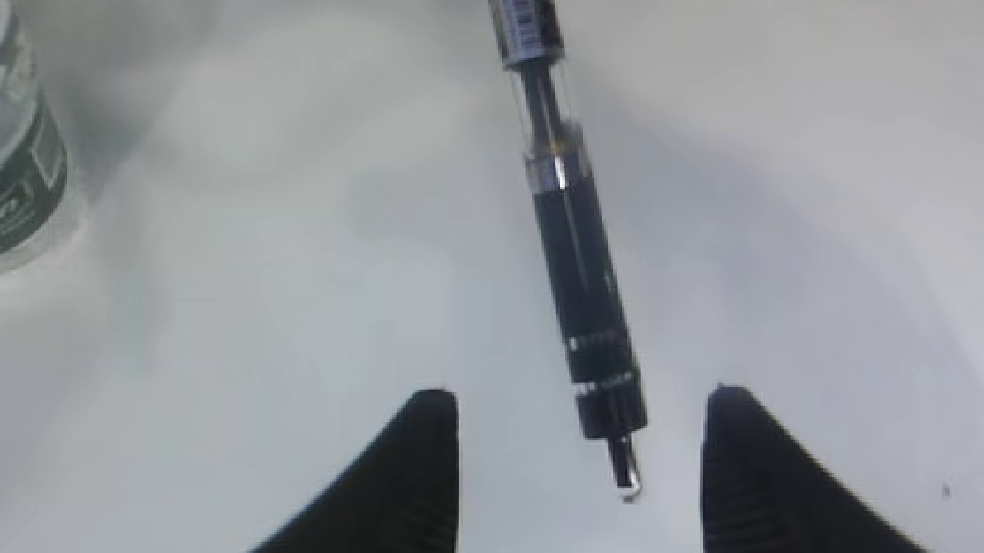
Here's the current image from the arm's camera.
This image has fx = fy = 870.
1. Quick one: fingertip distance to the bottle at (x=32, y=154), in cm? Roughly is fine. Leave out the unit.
22
